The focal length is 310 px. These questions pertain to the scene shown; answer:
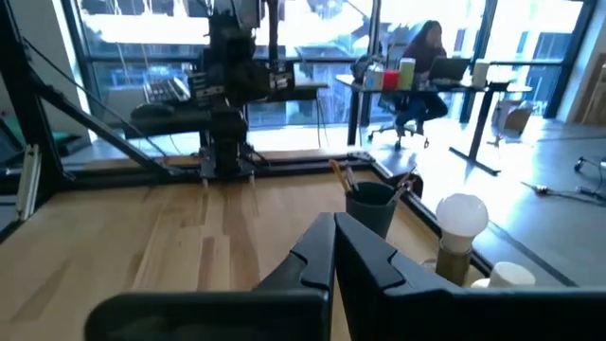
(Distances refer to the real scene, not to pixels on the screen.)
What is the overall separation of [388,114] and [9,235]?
3.696 meters

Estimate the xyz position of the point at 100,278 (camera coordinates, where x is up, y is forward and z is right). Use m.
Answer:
(-0.153, 0.433, -0.298)

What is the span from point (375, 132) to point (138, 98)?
9.372 feet

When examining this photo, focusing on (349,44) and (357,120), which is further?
(349,44)

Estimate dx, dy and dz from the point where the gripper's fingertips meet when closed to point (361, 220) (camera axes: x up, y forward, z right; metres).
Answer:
(-0.054, 0.339, 0.065)

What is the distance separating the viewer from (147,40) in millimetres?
3145

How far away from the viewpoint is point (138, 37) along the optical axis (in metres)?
3.118

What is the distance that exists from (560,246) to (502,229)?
318 millimetres

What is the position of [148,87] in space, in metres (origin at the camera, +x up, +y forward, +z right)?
(0.343, 1.261, -0.668)

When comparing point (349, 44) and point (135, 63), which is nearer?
point (135, 63)

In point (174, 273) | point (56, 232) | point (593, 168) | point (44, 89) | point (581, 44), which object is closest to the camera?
point (174, 273)

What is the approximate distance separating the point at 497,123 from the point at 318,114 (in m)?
2.269

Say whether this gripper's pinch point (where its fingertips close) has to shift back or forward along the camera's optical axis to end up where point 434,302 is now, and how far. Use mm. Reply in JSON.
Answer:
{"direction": "back", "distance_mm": 70}

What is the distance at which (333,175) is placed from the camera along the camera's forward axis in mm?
780

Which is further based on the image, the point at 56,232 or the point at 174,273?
the point at 56,232

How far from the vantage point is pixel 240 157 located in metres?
0.747

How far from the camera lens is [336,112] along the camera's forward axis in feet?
12.095

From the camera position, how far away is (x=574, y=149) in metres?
3.601

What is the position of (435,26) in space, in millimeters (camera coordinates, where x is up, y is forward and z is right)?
(1278, 2714, 1119)

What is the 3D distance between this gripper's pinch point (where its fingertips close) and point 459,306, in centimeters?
7.5

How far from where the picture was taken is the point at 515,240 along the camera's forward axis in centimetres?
194.5

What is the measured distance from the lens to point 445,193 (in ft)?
8.239

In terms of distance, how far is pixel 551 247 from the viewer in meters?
1.886

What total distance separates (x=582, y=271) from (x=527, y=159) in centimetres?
188.5

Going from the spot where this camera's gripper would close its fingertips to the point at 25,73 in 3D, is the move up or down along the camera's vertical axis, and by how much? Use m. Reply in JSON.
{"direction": "up", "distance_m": 0.195}

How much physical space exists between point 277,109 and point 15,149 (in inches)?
96.46

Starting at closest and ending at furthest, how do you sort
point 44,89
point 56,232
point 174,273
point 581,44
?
point 174,273, point 56,232, point 44,89, point 581,44
